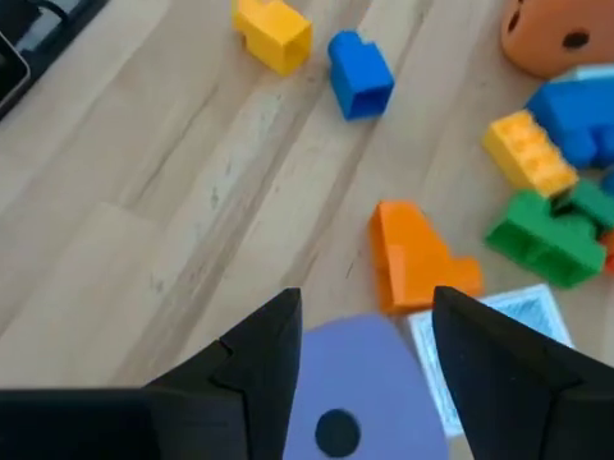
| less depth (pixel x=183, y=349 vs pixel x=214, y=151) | pixel x=183, y=349 |
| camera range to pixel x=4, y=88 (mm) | 278 |
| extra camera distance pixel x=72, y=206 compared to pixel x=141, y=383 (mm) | 37 |
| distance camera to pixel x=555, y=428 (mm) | 56 |
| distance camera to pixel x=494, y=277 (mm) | 263 |
